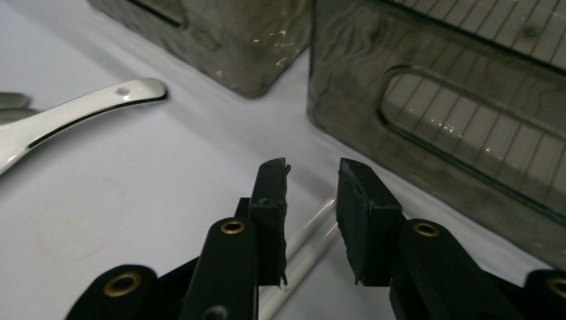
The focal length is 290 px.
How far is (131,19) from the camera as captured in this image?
17.0 cm

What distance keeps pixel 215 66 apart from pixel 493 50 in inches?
4.69

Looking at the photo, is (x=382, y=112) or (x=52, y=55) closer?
(x=382, y=112)

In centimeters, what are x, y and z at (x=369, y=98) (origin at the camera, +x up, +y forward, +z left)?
(2.3, 10.6, -3.2)

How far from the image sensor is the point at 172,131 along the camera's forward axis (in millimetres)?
150

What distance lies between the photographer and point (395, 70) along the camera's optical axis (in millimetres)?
89

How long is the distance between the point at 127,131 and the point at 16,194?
0.057 meters

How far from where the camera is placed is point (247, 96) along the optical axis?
15.4cm

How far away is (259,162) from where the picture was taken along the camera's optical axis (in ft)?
0.460

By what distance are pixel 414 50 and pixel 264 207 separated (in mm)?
59

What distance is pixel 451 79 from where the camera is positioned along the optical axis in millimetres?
79

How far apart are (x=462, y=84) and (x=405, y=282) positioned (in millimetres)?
54

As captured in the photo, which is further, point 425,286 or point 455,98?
point 455,98

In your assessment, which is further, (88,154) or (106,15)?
(106,15)

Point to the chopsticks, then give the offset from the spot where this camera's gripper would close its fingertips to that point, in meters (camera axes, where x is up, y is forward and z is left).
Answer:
(306, 247), offset (-0.030, 0.009, -0.001)

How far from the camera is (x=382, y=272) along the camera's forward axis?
0.229 ft

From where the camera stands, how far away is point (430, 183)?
12.1cm

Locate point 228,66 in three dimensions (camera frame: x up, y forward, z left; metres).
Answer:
(0.045, 0.140, 0.026)
